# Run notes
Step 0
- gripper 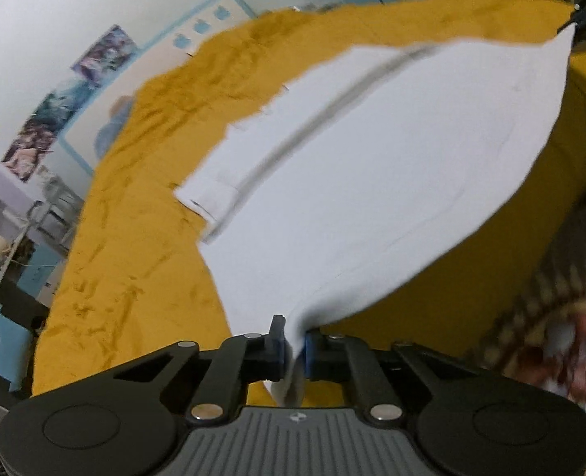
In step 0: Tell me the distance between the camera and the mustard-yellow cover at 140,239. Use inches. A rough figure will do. 22
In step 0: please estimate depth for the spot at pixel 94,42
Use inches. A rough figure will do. 54
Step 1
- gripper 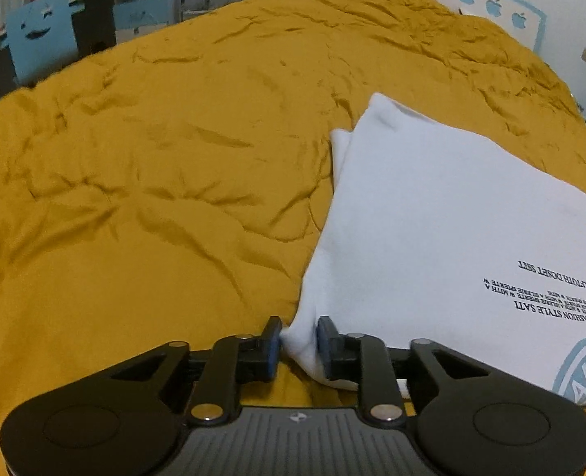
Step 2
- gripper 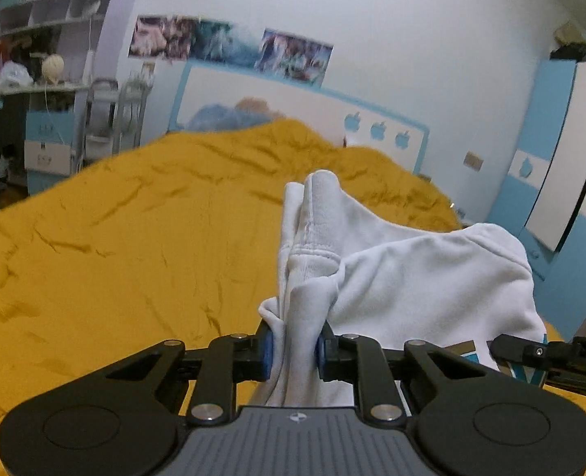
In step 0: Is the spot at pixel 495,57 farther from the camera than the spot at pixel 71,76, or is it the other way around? spot at pixel 71,76
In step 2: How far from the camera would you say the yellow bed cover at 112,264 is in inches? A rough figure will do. 17
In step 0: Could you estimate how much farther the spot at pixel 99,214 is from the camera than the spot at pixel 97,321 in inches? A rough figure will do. 17
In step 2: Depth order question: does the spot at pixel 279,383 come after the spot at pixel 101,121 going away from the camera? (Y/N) N
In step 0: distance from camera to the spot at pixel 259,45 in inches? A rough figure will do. 48
